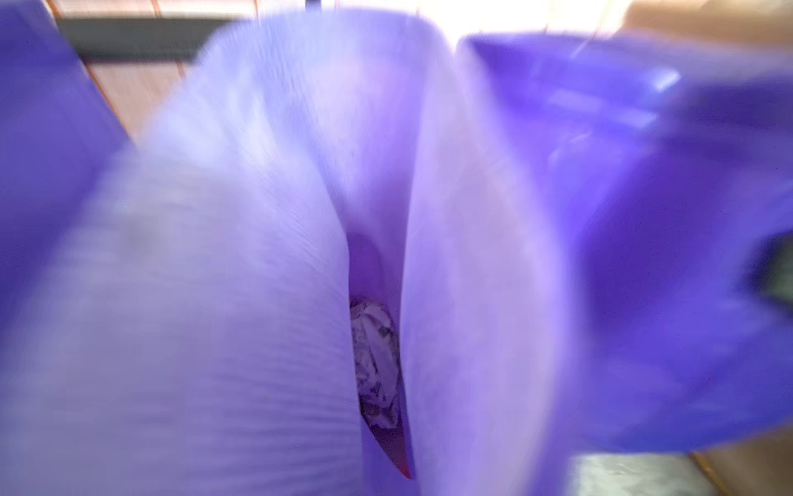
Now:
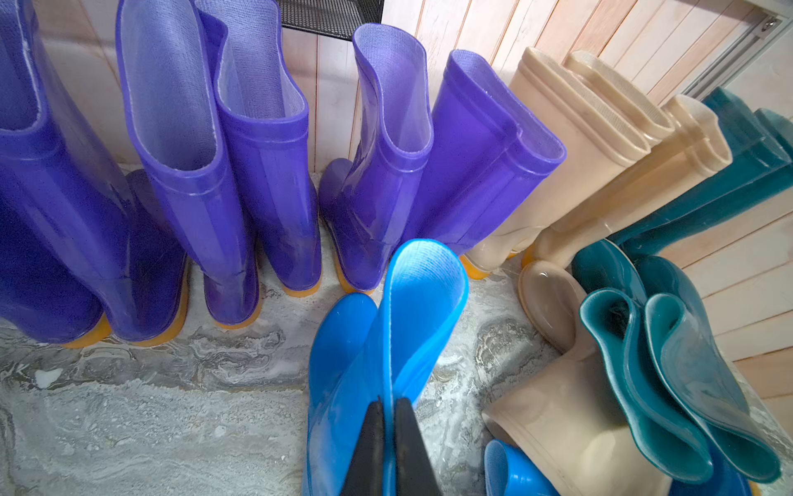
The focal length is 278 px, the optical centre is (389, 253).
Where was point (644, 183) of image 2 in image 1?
out of view
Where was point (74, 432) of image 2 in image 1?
out of view
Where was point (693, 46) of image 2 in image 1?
out of view
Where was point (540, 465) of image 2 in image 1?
out of view
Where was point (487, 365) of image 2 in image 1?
out of view
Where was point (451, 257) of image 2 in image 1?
moved
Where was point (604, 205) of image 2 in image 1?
out of view
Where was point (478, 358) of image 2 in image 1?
out of view
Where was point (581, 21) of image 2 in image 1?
out of view
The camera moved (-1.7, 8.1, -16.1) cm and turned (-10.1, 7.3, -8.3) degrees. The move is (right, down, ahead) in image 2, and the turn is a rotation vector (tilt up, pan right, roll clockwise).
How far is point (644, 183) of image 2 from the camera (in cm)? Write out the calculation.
In image 1: out of view, so can't triangulate
Estimated depth ≈ 32.6 cm
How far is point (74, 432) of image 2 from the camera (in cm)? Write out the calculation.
In image 1: out of view, so can't triangulate
Estimated depth ≈ 26.0 cm
